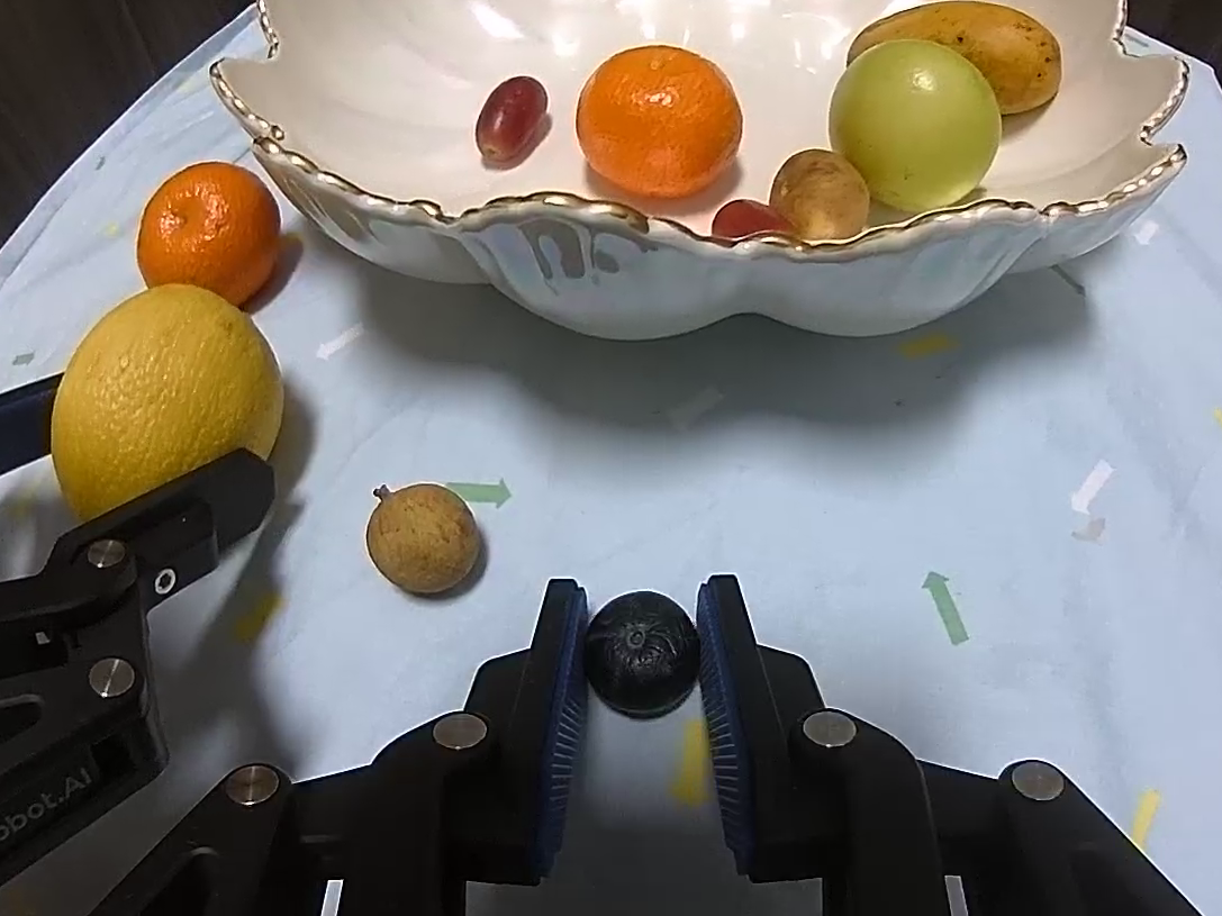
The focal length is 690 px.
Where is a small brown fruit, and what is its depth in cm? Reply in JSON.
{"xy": [419, 527], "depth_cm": 12.6}
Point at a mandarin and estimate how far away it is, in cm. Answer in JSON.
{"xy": [658, 117], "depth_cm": 16.6}
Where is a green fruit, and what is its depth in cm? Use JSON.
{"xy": [913, 111], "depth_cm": 15.3}
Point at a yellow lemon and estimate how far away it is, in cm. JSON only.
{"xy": [170, 386], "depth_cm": 11.5}
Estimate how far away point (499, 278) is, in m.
0.119
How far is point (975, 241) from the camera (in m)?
0.095
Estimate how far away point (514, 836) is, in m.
0.065
